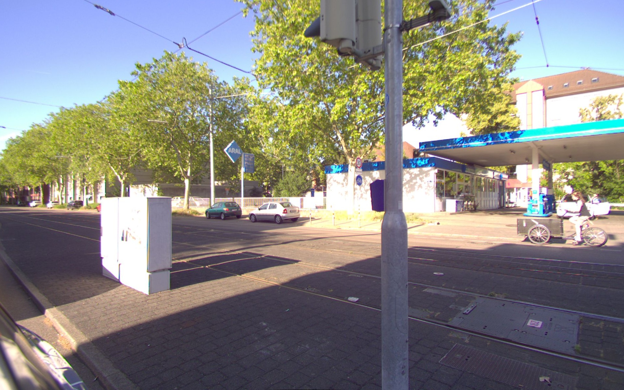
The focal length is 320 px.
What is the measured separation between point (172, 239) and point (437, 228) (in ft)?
46.1

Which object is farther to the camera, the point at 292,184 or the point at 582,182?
the point at 582,182

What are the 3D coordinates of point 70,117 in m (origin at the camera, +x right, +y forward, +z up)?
(-37.42, 51.25, 11.72)

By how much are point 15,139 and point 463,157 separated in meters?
76.3

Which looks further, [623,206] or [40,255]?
[623,206]

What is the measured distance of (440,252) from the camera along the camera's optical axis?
317 inches

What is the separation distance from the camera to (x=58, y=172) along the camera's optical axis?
5982 centimetres

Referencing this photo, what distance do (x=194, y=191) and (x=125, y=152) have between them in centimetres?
1261

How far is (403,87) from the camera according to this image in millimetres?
1893

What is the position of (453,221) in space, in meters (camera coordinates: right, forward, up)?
(8.40, 18.56, -1.53)

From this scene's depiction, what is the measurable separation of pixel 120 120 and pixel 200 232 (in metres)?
18.2

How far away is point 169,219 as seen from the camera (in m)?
4.87

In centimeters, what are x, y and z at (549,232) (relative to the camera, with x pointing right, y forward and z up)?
(793, 1063, -123)

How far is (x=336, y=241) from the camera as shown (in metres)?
10.6

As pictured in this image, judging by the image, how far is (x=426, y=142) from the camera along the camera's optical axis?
75.1ft

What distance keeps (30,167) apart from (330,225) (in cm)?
6333

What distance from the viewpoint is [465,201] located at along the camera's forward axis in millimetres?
24772

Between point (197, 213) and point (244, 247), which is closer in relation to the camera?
point (244, 247)

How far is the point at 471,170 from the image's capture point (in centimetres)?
2871

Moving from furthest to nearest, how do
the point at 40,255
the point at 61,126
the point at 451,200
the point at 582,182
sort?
the point at 61,126
the point at 582,182
the point at 451,200
the point at 40,255

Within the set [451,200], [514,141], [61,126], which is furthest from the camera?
[61,126]

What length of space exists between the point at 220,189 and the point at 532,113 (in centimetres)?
4972

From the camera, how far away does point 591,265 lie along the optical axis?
21.2 feet
